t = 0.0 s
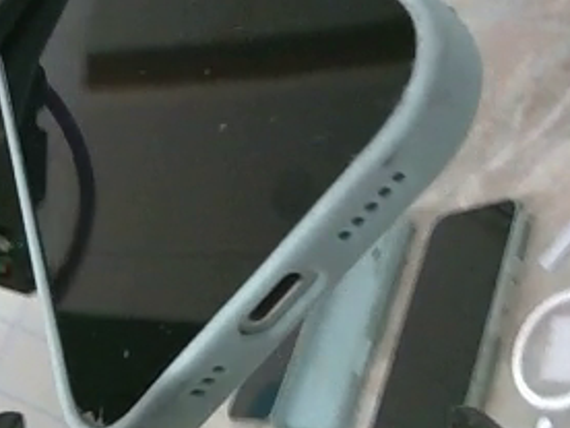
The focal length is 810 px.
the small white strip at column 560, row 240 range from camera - 399 mm
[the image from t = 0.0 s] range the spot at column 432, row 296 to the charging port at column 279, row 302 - 362 mm
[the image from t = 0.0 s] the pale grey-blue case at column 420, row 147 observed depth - 86 mm
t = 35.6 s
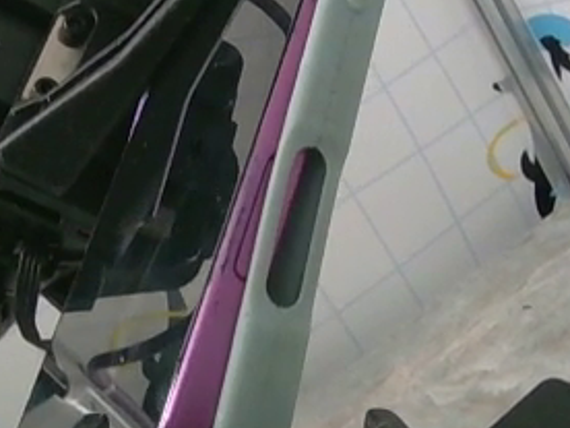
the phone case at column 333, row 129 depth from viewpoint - 107 mm
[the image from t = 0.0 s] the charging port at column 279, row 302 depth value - 95 mm
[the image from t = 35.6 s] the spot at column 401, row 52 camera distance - 875 mm
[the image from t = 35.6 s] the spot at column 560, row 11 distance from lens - 828 mm
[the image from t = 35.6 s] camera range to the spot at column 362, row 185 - 879 mm
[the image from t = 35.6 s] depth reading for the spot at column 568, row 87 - 896 mm
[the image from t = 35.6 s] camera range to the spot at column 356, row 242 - 885 mm
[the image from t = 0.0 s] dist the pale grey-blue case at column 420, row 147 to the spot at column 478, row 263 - 354 mm
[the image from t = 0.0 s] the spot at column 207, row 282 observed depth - 98 mm
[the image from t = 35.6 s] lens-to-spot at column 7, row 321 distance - 309 mm
